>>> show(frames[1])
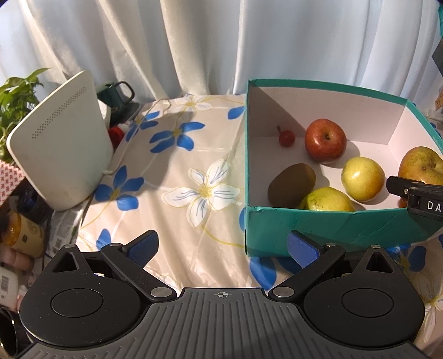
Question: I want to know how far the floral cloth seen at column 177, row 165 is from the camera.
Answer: About 12.6 inches.

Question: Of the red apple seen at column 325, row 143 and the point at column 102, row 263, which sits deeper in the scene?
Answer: The red apple seen at column 325, row 143 sits farther back.

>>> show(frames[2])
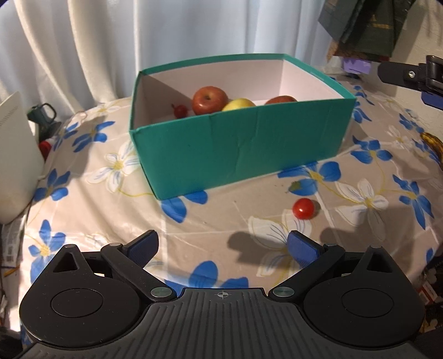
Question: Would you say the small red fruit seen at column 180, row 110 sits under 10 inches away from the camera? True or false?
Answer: False.

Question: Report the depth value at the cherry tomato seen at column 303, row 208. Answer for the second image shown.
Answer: About 8.7 inches from the camera.

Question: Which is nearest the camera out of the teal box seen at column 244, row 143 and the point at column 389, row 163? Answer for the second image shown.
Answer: That would be the teal box seen at column 244, row 143.

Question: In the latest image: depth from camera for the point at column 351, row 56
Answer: I'd say 16.2 inches.

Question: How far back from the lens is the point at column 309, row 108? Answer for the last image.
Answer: That's 8.3 inches.

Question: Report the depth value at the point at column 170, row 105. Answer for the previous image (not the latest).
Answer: The camera is 17.5 inches from the point at column 170, row 105.

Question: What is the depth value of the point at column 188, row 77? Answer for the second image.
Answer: Depth: 13.4 inches.

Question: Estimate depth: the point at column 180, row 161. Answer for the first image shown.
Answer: Roughly 12.8 inches.

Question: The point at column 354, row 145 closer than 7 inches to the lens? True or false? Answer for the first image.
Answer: False.

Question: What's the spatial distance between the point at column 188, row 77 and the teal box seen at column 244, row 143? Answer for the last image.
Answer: Roughly 8.1 inches.

